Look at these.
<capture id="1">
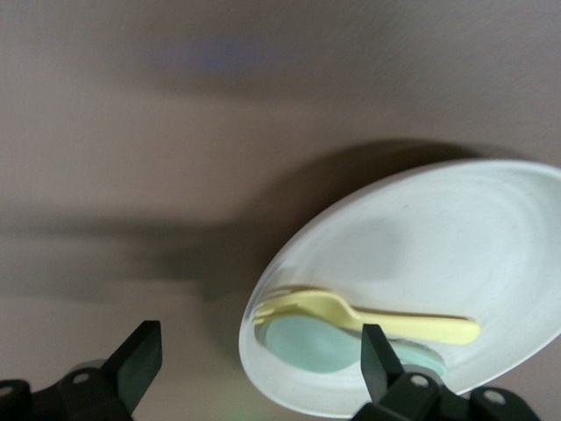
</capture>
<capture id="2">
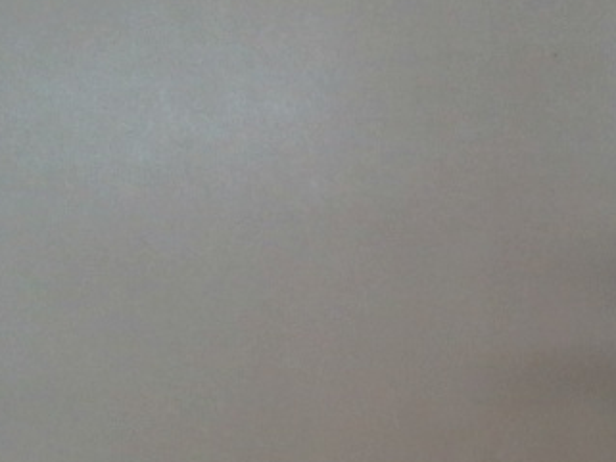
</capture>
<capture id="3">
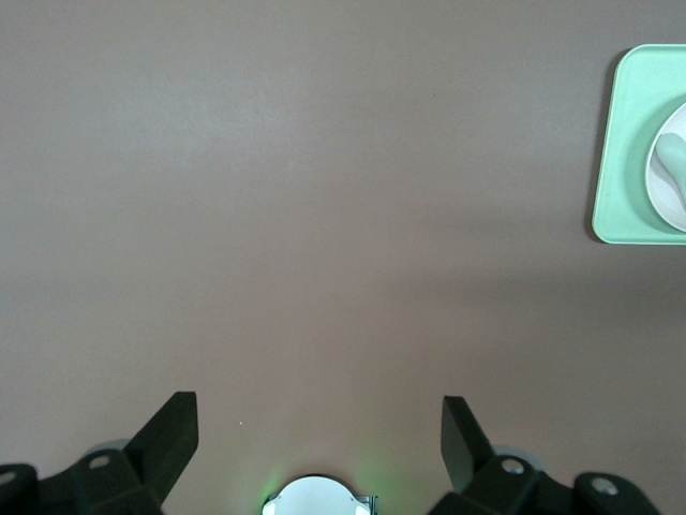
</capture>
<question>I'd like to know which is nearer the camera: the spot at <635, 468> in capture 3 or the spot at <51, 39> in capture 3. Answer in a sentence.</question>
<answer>That would be the spot at <51, 39> in capture 3.</answer>
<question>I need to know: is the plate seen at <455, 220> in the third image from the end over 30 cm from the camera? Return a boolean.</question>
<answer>false</answer>
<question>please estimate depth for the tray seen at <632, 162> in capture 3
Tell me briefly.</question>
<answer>Estimated at 57.9 cm.</answer>
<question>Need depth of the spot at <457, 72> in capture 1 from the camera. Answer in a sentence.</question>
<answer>It's 13.4 cm away.</answer>
